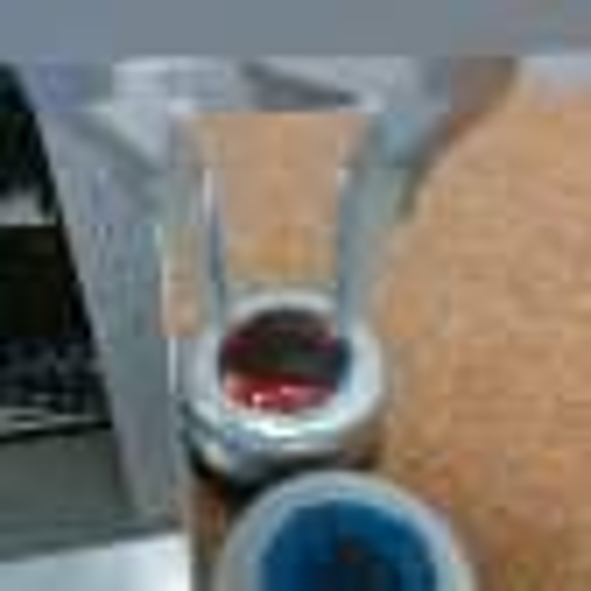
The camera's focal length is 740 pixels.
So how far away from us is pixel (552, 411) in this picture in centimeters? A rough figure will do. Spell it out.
Twenty-seven centimetres
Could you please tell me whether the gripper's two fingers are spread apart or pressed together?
The two fingers are spread apart, with a gap between them.
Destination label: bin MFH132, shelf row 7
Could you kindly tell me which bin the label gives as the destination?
The label gives the destination bin as MFH132.
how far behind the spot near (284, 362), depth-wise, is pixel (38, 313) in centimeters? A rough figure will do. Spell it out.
One hundred twenty-eight centimetres
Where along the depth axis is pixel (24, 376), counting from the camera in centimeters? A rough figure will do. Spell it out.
One hundred fifty-two centimetres
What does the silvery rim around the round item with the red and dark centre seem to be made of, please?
Shiny metal, by the look of it
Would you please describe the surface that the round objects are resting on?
They are on a speckled tan-brown surface that looks like cork or particle board.
